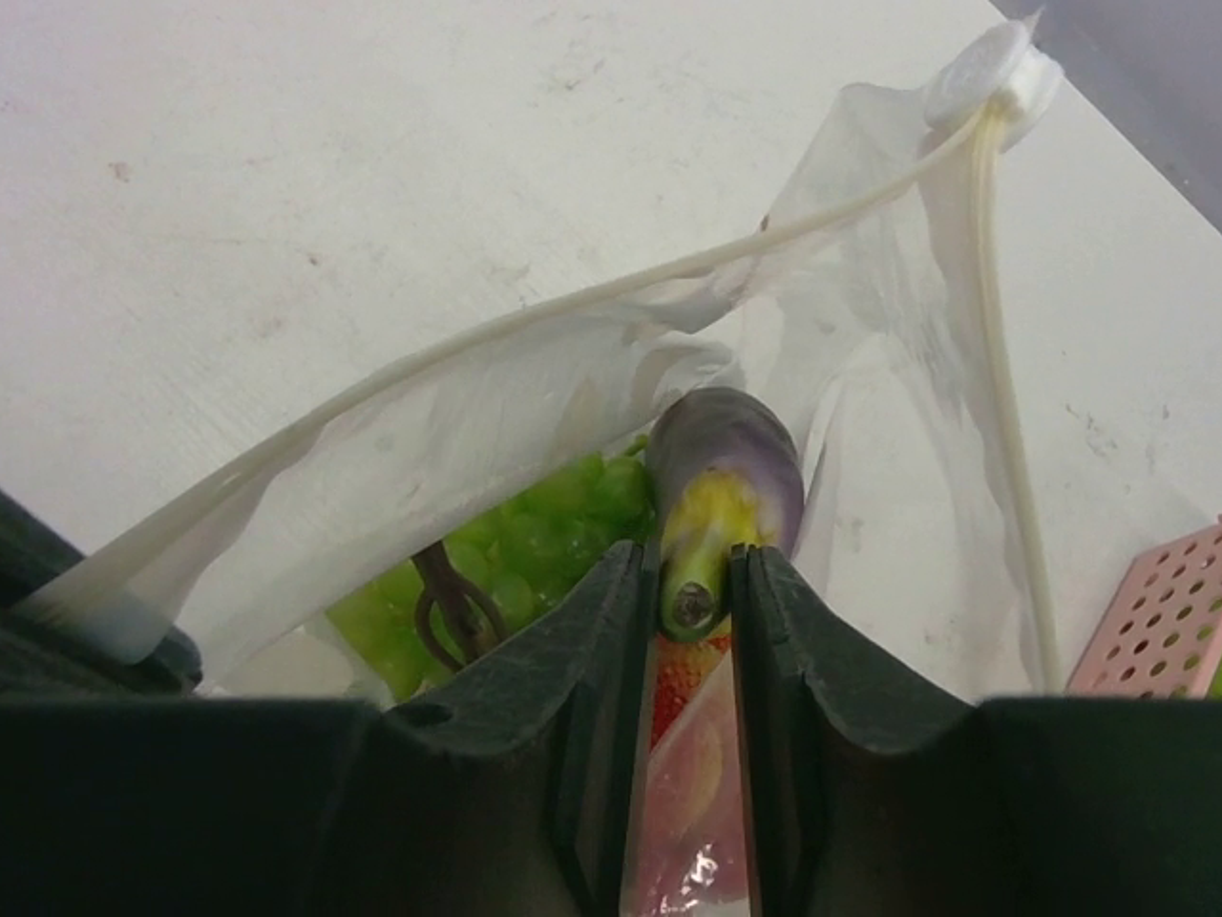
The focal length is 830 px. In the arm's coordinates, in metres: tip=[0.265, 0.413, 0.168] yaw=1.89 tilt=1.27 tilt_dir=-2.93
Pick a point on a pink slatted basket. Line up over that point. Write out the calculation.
Pink slatted basket: pixel (1173, 583)
Going straight down, the gripper lands at: (693, 559)
Gap right in the picture ≈ 0.254 m
Gap up in the picture ≈ 0.043 m, after correcting for the viewing angle (in raw pixels, the point is below the landing spot)
Picture right, in the arm's axes = (cos(yaw), sin(yaw)) = (cos(1.89), sin(1.89)) = (-0.314, 0.949)
Picture up, in the arm's axes = (-sin(yaw), cos(yaw)) = (-0.949, -0.314)
Move = gap right * picture right + gap up * picture up = 0.254 * (-0.314, 0.949) + 0.043 * (-0.949, -0.314) = (-0.121, 0.228) m
Target = tip + move = (0.265, 0.413) + (-0.121, 0.228) = (0.144, 0.641) m
Distance to move = sqrt((-0.121)^2 + 0.228^2) = 0.258 m
Already lined up (within 0.02 m)? 0.258 >= 0.02, so no
